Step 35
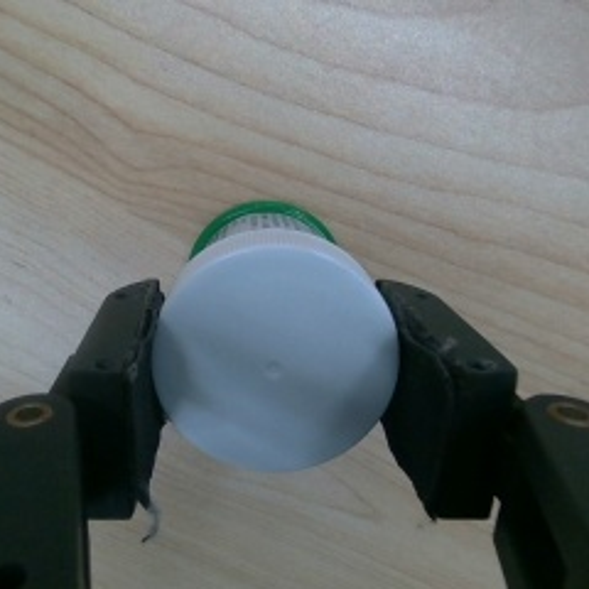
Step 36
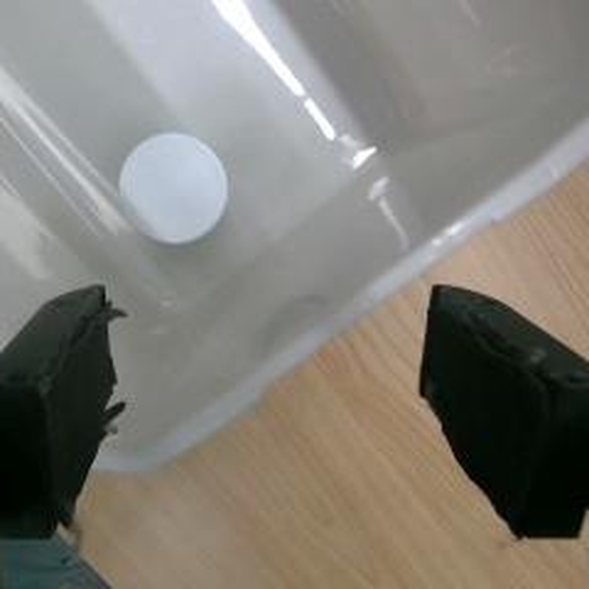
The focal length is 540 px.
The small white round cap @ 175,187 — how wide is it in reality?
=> 4.0 centimetres
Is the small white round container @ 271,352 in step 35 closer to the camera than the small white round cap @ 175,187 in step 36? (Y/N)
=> Y
